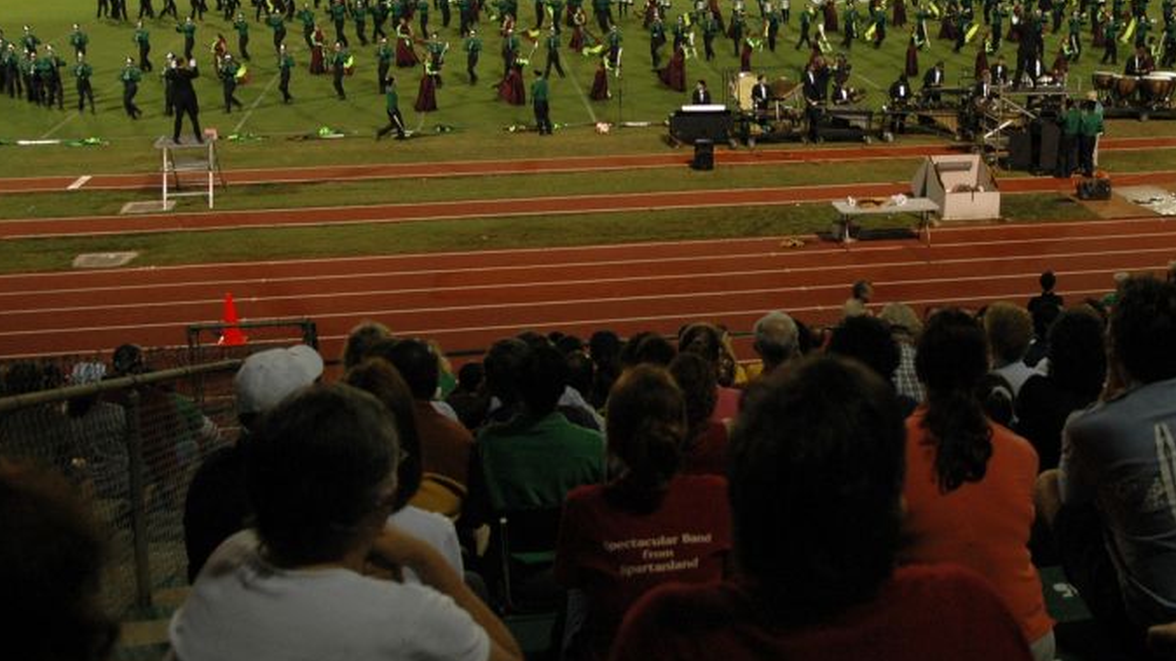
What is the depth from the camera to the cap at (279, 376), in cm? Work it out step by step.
Edge pixels: (236, 405), (320, 354)
Actual size parallel to the image plane ≈ 26.6 cm
Size in pixels = sqrt((320 - 236)^2 + (405 - 354)^2) = 98 px
Focal length ≈ 1240 px
Distance = focal length * actual size / size in pixels = 1240 * 26.6 / 98 = 336.6 cm
